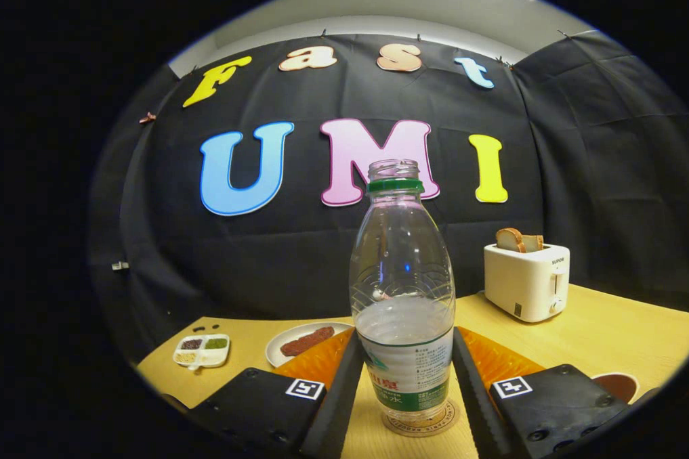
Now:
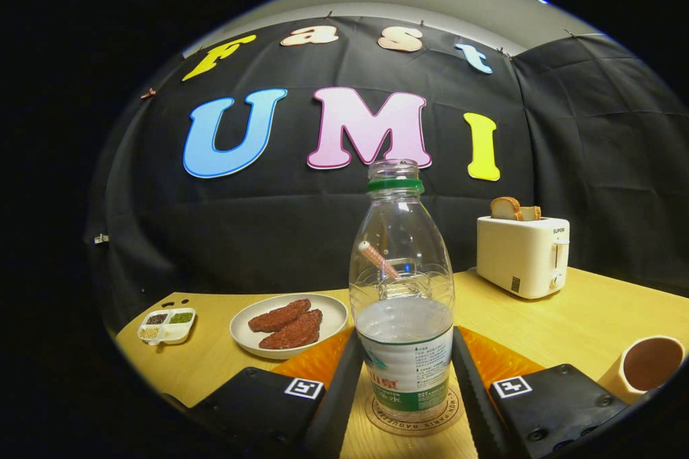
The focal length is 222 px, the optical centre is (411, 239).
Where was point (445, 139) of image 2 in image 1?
[452, 166]
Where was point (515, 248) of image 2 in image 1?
[518, 277]
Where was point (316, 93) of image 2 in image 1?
[322, 126]
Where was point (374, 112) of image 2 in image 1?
[381, 143]
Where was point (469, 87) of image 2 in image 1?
[473, 106]
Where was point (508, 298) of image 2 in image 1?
[511, 321]
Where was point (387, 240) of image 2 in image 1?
moved
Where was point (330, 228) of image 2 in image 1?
[348, 260]
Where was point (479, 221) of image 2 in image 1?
[486, 250]
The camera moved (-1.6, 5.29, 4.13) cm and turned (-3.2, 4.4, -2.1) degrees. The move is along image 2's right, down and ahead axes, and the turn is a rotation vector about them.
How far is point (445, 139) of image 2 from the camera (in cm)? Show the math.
In image 1: (452, 166)
Lens distortion: too large to triangulate
Depth by eye: about 60.8 cm
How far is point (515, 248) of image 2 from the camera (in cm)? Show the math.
In image 1: (518, 277)
Lens distortion: too large to triangulate
Depth by eye: about 37.7 cm
